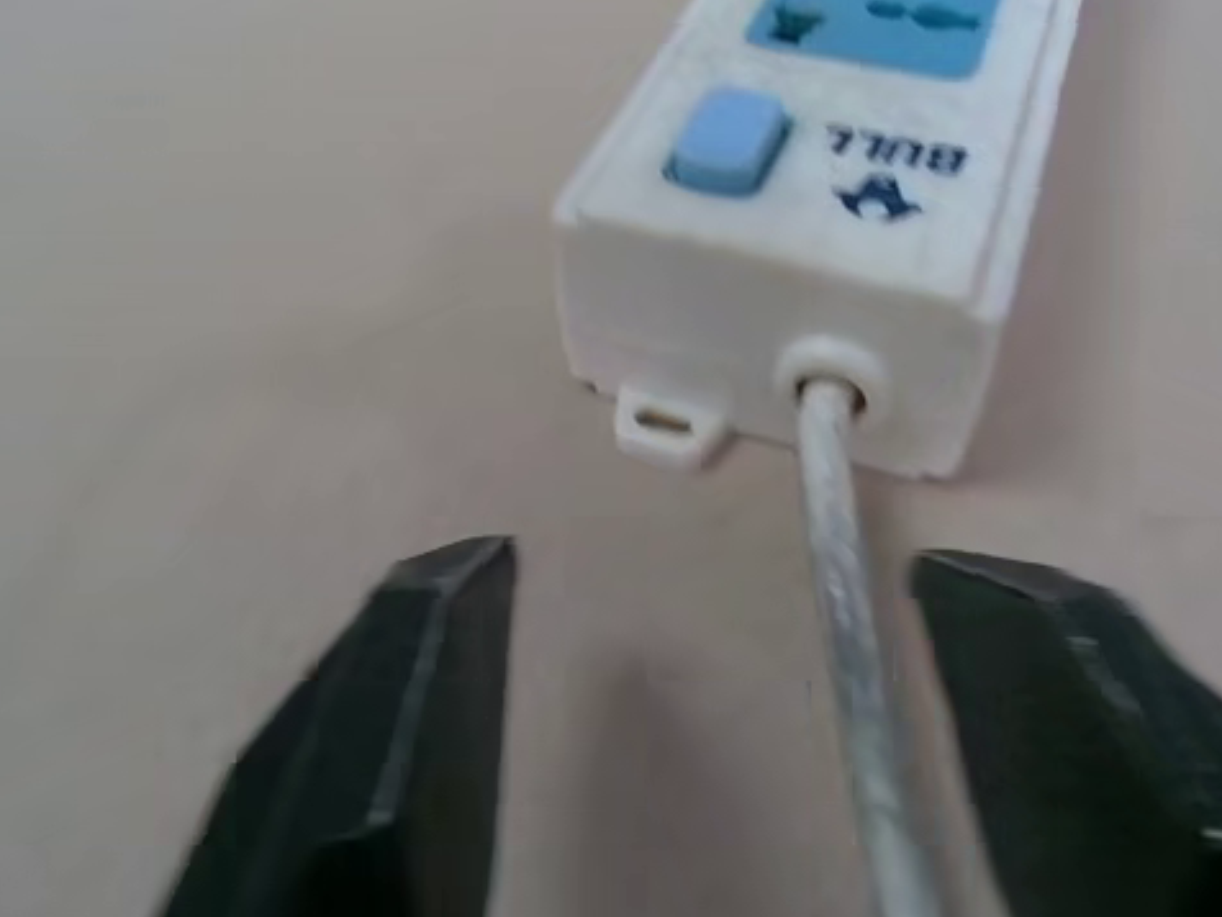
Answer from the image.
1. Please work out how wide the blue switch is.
Approximately 0.012 m
